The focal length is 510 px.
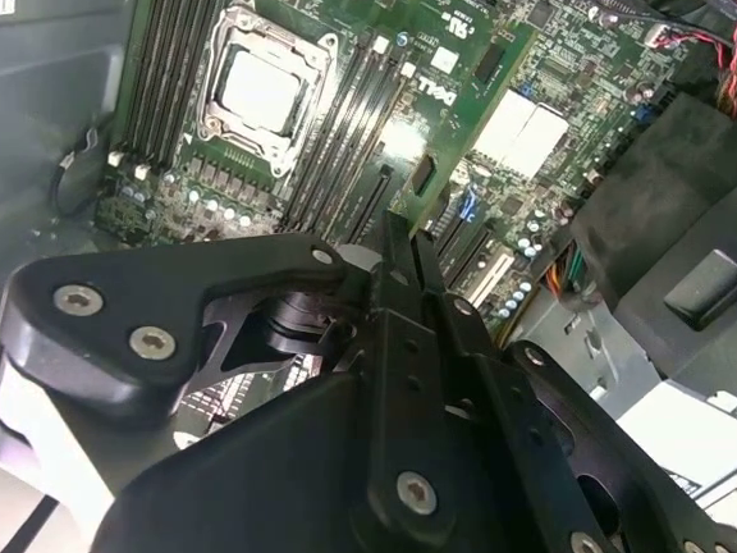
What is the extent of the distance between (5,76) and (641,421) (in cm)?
34.4

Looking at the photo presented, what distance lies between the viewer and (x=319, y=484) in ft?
0.23

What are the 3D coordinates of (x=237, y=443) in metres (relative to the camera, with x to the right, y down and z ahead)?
(-0.018, 0.023, 0.069)

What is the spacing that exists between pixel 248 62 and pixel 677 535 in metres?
0.32

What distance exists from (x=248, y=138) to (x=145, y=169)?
7.8 cm

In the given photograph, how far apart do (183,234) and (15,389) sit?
0.34 metres

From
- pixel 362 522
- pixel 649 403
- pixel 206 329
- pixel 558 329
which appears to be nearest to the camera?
pixel 362 522

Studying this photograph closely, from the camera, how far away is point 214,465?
0.06 meters

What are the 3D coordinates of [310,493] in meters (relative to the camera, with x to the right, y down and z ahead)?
(-0.008, 0.029, 0.067)

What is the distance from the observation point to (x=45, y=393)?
69mm

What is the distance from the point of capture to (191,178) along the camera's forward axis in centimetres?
36.8

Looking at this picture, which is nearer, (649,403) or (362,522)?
(362,522)

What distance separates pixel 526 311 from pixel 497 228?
0.07 m

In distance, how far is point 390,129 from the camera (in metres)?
0.33

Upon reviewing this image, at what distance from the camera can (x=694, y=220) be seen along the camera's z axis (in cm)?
21.9

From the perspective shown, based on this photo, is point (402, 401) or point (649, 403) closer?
point (402, 401)

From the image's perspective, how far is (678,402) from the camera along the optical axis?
23.2 cm

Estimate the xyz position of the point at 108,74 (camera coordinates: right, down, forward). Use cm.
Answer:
(-17.1, -13.3, 32.8)

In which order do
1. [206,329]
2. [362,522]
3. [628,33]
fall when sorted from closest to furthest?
[362,522], [206,329], [628,33]

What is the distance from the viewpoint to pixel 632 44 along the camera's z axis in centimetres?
28.7

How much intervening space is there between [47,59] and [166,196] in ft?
0.43

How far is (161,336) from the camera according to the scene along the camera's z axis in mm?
76

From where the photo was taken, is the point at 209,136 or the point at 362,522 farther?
the point at 209,136
